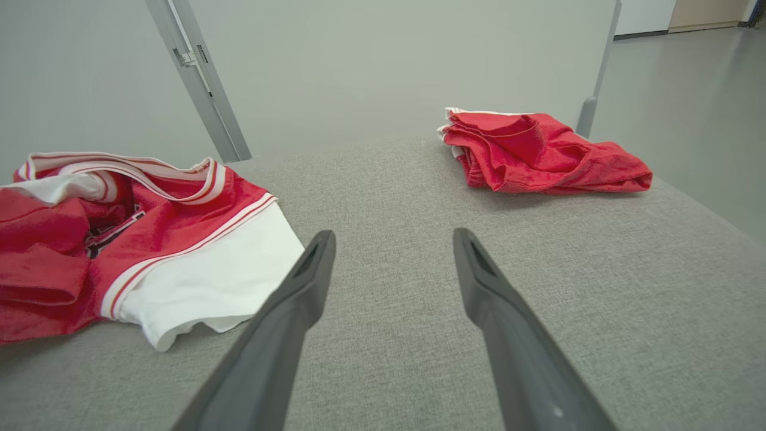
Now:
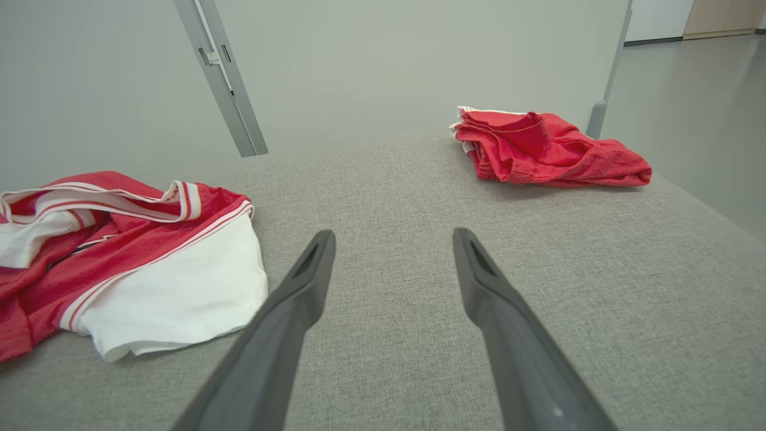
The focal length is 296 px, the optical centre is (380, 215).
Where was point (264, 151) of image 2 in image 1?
[247, 156]
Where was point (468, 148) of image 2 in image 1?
[457, 153]
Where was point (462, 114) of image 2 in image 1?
[450, 115]
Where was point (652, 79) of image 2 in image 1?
[639, 74]
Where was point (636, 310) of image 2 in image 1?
[644, 337]
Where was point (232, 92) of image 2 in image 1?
[210, 94]
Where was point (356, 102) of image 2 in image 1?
[341, 102]
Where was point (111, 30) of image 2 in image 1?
[79, 31]
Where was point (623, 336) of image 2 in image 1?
[632, 367]
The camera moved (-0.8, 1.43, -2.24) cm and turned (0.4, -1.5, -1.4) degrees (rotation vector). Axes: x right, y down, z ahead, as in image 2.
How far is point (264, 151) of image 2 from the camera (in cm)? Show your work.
Match in image 1: (247, 156)
Lens distortion: small
Without the rotation = (247, 156) rotated by (-0.4, 1.5, 1.4) degrees = (258, 156)
Disparity in x = 258 - 264 = -6 px, too small to triangulate
Depth by eye ≈ 79.1 cm
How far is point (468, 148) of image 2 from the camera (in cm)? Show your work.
Match in image 1: (457, 153)
Lens distortion: small
Without the rotation = (457, 153) rotated by (-0.4, 1.5, 1.4) degrees = (467, 157)
Disparity in y = 157 - 148 = 9 px, too small to triangulate
Depth by eye ≈ 35.5 cm
